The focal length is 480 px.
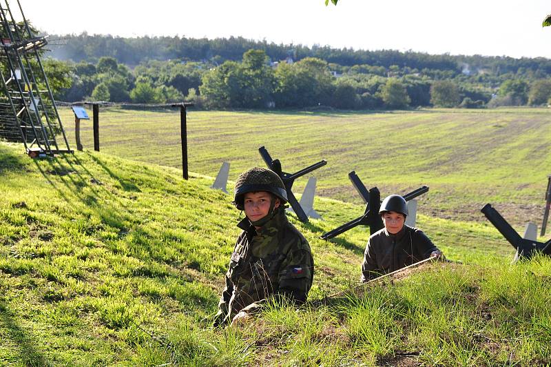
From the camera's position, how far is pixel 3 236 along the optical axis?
708 cm

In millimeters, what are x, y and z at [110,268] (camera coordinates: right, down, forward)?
(-2287, 1179, 6699)

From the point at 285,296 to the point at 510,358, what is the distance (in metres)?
1.50

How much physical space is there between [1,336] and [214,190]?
10.7m

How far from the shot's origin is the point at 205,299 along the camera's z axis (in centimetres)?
638

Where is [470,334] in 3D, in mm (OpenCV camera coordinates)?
(1278, 985, 3164)

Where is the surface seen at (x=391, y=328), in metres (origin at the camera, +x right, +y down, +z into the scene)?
(0.78, 0.97, 3.26)

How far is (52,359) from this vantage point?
4023 mm

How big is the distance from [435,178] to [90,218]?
1328 inches

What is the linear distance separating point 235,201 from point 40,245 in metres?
4.42

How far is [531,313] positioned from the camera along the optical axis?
3434 millimetres

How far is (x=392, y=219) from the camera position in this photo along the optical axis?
16.4 feet

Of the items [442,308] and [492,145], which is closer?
[442,308]

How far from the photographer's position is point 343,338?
317 centimetres

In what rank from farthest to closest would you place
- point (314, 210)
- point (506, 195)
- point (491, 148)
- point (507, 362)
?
1. point (491, 148)
2. point (506, 195)
3. point (314, 210)
4. point (507, 362)

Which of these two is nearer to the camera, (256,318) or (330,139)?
(256,318)

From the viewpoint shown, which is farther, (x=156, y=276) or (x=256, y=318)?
(x=156, y=276)

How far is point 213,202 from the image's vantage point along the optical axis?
1332cm

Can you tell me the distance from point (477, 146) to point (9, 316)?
62.8m

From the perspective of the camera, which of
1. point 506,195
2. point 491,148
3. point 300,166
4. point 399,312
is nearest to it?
point 399,312

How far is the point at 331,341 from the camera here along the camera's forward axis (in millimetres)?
3131

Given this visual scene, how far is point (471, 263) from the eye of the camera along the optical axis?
4.80 meters

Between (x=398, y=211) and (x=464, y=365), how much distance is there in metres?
2.31
